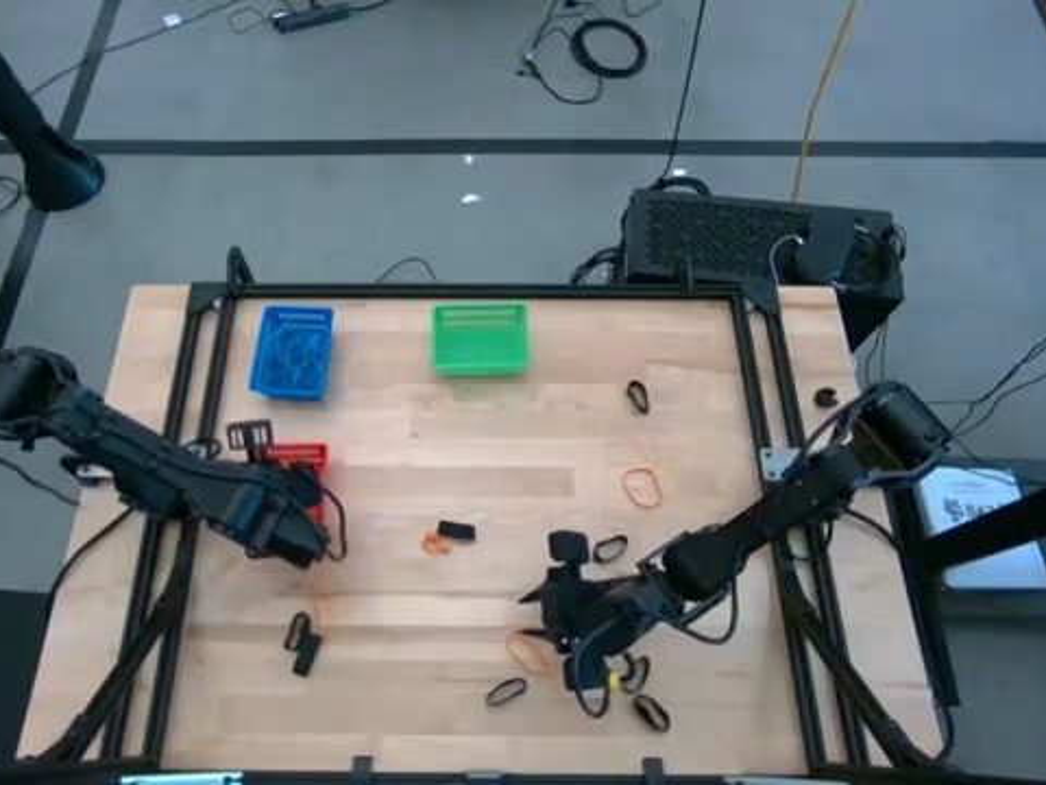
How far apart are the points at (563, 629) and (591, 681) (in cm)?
8.9
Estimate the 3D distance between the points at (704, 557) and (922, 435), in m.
0.236
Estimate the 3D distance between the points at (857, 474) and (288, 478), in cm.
63.1
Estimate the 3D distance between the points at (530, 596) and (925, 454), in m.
0.468
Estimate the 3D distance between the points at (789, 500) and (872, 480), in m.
0.074
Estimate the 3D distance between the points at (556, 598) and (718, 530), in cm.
19.1
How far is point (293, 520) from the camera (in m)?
0.802
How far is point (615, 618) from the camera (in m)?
0.712
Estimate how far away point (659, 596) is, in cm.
73.6
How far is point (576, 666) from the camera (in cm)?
80.1
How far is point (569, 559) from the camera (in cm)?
84.8
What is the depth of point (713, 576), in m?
0.725
